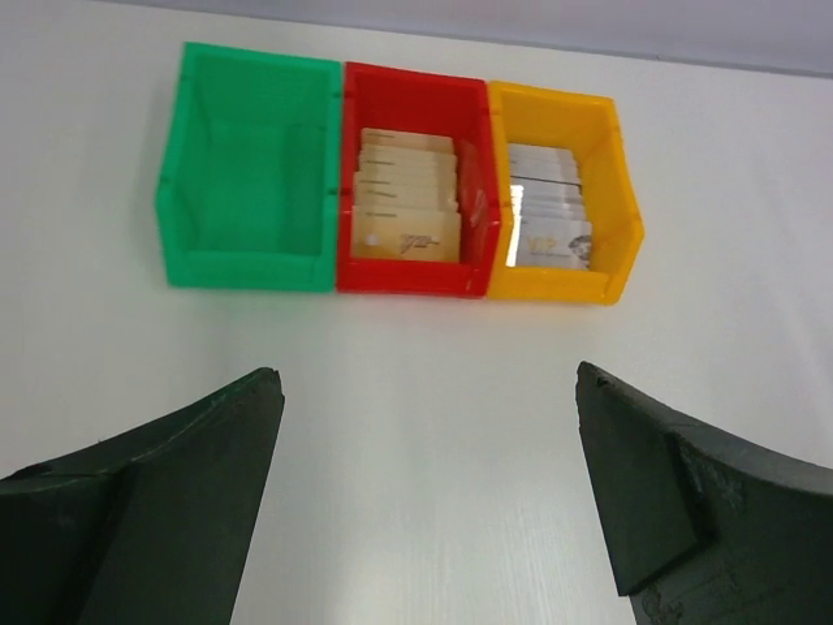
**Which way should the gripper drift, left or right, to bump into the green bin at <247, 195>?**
left

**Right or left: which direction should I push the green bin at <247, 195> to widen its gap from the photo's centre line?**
left

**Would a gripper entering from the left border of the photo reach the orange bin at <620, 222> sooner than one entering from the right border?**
no

